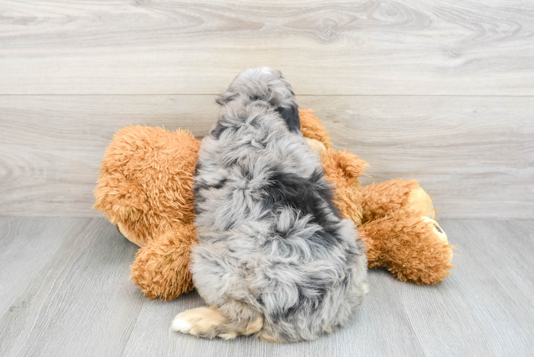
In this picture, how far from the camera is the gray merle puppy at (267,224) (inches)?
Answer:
22.3 inches from the camera.
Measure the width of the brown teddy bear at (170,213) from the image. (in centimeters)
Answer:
Around 26.5 centimeters, I'd say.
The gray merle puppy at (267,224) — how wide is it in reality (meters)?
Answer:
Probably around 0.160 meters.
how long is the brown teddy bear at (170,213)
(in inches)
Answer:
I'd say 17.2 inches.
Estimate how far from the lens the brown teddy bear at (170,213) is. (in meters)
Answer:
Depth: 0.675 meters.
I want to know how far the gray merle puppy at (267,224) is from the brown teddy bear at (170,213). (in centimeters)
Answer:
Looks like 16.3 centimeters.
